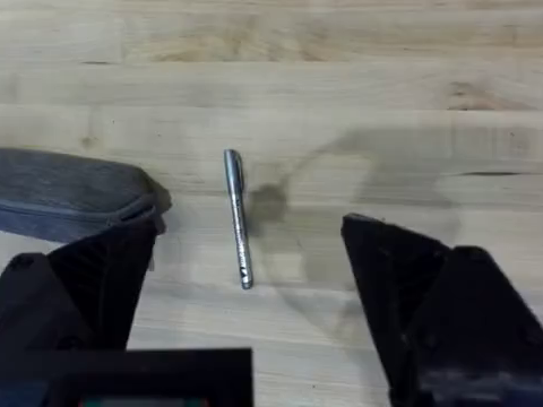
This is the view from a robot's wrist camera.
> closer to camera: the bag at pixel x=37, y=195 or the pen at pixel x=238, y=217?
the bag
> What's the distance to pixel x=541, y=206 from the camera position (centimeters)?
39.3 cm
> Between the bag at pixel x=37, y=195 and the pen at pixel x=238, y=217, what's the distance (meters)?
0.184 m
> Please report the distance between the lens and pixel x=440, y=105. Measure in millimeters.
395 mm
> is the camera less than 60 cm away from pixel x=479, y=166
yes
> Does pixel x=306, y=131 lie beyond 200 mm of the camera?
yes
